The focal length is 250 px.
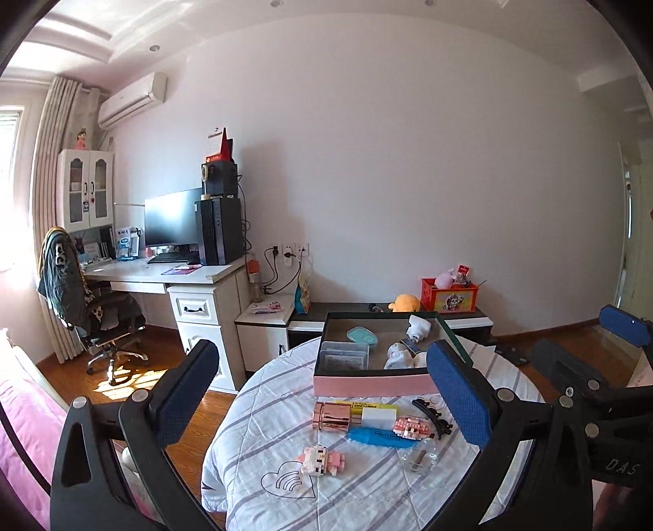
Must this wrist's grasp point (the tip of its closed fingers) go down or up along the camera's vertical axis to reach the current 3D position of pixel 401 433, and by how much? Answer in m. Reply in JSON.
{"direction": "down", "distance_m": 0.185}

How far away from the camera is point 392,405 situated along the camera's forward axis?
1.121 ft

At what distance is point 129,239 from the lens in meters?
1.662

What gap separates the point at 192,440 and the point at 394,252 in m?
1.566

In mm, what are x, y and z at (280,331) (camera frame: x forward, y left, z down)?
(1276, 210, 325)

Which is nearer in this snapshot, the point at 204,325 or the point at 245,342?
the point at 204,325

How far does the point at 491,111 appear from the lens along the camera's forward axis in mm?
1211

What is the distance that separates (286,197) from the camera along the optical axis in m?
1.508

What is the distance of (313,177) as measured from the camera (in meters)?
1.467

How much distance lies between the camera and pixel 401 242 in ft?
4.907

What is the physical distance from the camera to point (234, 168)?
136.1 cm

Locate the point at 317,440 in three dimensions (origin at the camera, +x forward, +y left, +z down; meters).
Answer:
(0.293, 0.004, 0.240)

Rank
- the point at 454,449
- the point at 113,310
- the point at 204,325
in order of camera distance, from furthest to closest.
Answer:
the point at 113,310 > the point at 204,325 > the point at 454,449

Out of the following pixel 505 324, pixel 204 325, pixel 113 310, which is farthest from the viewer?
pixel 505 324

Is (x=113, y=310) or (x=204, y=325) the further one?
(x=113, y=310)

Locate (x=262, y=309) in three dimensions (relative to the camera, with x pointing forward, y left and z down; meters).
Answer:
(1.357, 0.320, 0.223)

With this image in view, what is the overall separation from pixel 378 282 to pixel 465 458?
1365mm

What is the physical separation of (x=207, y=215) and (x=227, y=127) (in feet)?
2.353

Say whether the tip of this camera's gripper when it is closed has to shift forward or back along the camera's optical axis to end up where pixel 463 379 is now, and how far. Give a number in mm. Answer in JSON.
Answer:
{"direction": "back", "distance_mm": 57}

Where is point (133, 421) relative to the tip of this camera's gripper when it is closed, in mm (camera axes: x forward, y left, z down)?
(-82, 55, 11)

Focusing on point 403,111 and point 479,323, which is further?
point 403,111

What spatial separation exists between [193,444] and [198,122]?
6.608 ft

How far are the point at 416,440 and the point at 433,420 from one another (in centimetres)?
5.9

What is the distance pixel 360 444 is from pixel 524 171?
198.4 cm

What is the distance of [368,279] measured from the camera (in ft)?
5.140

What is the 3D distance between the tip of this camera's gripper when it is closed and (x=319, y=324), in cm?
123.4

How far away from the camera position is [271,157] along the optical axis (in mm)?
1465
